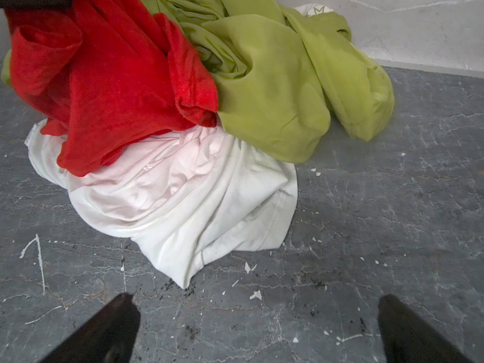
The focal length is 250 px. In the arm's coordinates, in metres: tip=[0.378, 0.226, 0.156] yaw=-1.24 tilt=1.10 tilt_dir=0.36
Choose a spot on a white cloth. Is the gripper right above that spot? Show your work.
White cloth: at (179, 195)
Spot straight below the gripper: (266, 332)
Gap right in the picture ≈ -0.079 m
Gap up in the picture ≈ 0.102 m
Picture right, in the arm's axes = (cos(yaw), sin(yaw)) = (cos(-1.24), sin(-1.24)) = (0.325, -0.946)
Picture up, in the arm's axes = (-sin(yaw), cos(yaw)) = (0.946, 0.325)
Move = gap right × picture right + gap up × picture up = -0.079 × (0.325, -0.946) + 0.102 × (0.946, 0.325) = (0.071, 0.108) m
New position = tip + move = (0.378, 0.226) + (0.071, 0.108) = (0.449, 0.334) m
Length of the move = √(0.071² + 0.108²) = 0.129 m
Lined up (within 0.02 m)? 0.129 ≥ 0.02, so no
